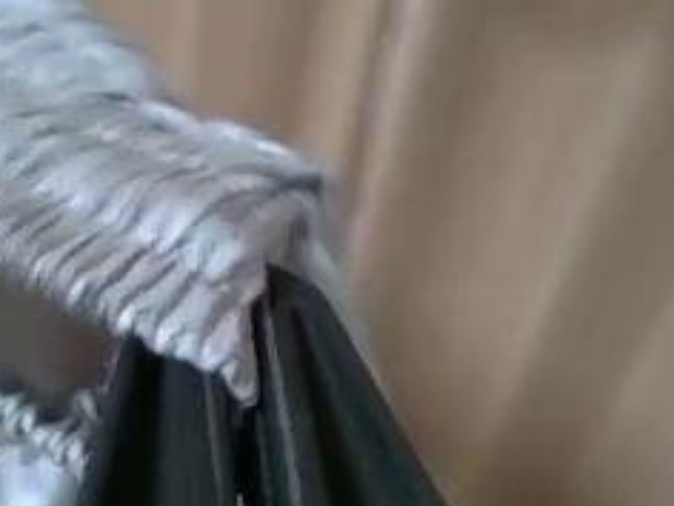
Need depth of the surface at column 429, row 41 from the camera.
Around 0.787 metres.
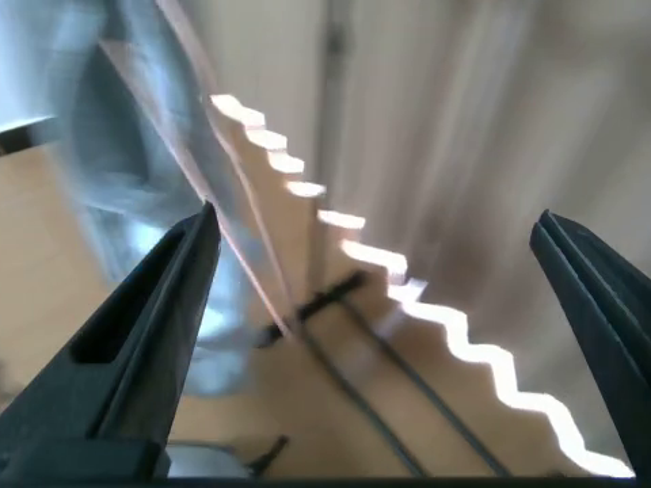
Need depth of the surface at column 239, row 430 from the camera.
Around 1.060 metres.
